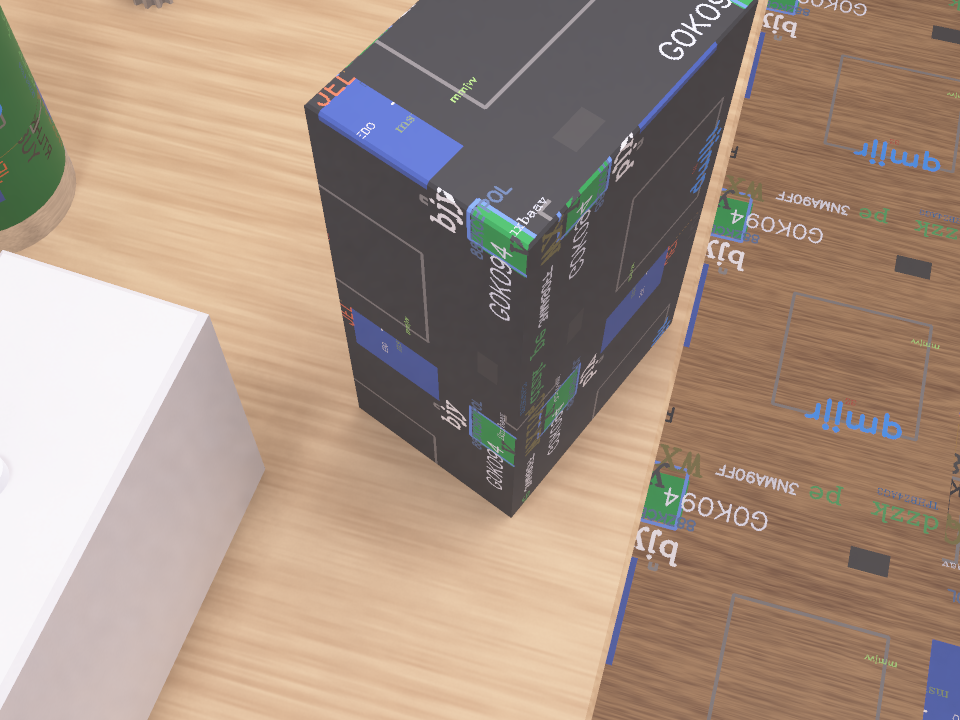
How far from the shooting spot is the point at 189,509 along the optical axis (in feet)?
1.222

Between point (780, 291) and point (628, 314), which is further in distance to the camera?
point (780, 291)

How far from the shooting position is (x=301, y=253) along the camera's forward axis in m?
0.478

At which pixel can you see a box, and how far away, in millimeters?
[517,213], 287 millimeters

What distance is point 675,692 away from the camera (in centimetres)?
130.4

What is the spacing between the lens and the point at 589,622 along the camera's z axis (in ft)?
1.344

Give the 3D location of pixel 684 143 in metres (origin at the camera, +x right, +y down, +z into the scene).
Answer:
(0.055, -0.058, 0.339)

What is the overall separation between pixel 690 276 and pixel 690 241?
0.206 ft

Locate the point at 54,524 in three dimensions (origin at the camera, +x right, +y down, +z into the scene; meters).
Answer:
(-0.105, 0.041, 0.310)

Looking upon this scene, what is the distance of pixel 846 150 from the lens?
1644 mm

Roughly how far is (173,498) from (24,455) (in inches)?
1.96

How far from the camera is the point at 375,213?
32.1 centimetres

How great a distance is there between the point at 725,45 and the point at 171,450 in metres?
0.182

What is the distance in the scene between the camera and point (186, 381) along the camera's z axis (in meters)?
0.341

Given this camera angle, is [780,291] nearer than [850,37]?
Yes

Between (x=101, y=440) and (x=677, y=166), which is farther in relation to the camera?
(x=677, y=166)

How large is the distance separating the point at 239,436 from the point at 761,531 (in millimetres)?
1078

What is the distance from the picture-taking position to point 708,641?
133.0cm
